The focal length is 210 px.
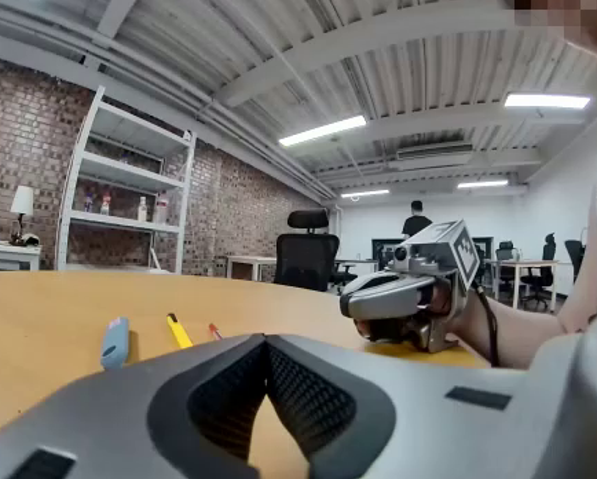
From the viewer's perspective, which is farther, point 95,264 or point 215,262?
point 215,262

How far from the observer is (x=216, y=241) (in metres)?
2.81

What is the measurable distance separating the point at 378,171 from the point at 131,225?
15.537 feet

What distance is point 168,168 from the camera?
2.08m

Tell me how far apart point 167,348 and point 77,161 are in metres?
1.58

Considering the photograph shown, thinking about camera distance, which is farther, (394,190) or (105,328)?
(394,190)

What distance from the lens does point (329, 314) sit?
0.40 m

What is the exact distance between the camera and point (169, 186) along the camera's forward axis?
1630 mm

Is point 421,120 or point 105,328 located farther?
point 421,120

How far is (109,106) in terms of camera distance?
965 mm

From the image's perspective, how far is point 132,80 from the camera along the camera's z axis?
56.22 inches

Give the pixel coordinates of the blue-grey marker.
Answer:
(116, 343)

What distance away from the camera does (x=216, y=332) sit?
24.7 cm

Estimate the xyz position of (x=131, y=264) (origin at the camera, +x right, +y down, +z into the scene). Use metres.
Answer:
(-1.708, 0.289, 1.710)

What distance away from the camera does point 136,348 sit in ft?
0.56

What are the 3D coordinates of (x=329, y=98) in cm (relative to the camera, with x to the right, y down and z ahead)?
(48.1, -191.6, 251.4)

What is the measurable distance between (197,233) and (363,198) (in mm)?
4195

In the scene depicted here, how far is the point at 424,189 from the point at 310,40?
433.1cm
